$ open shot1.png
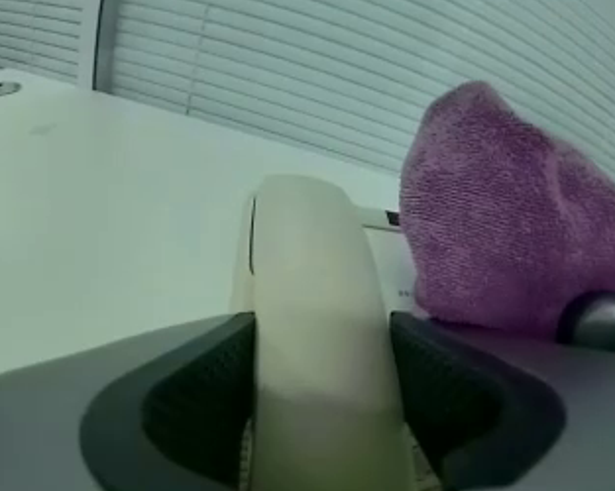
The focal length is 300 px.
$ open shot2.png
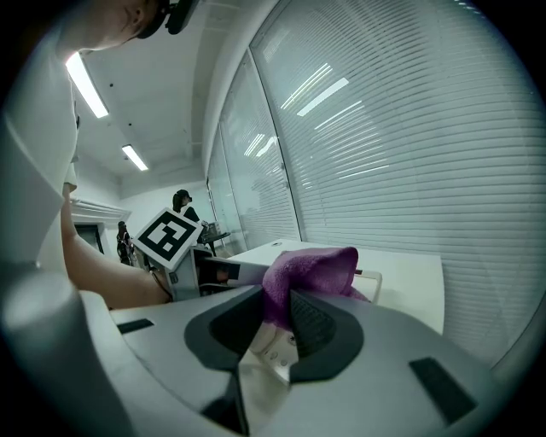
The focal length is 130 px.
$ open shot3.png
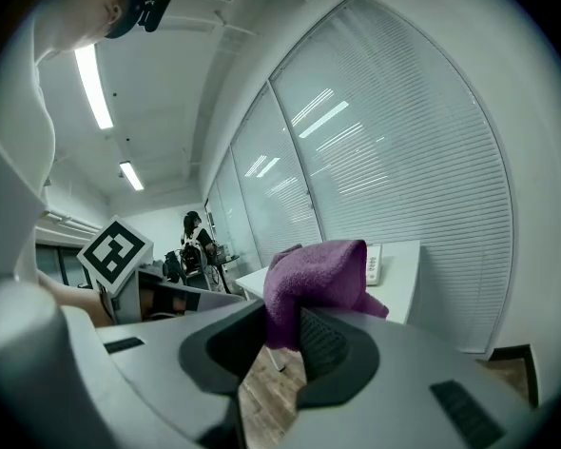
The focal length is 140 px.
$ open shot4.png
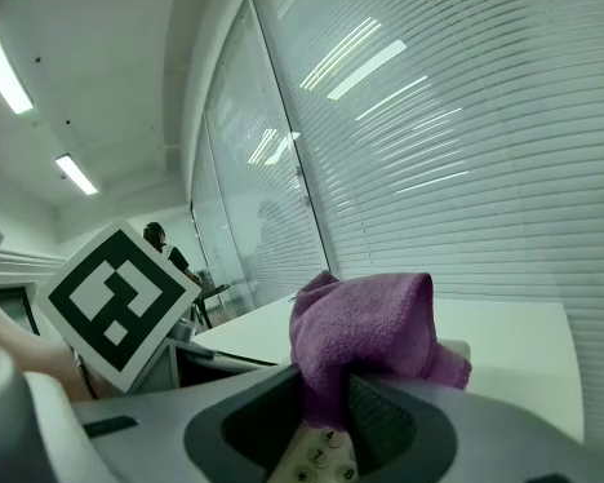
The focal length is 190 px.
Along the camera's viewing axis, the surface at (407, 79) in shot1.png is 37.5 cm out.
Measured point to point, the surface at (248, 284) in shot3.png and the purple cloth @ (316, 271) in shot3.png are 66.4 cm apart.
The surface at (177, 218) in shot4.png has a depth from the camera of 398.1 cm.
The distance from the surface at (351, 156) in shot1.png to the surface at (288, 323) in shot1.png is 40.9 cm.
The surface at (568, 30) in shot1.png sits 28.9 cm from the camera.
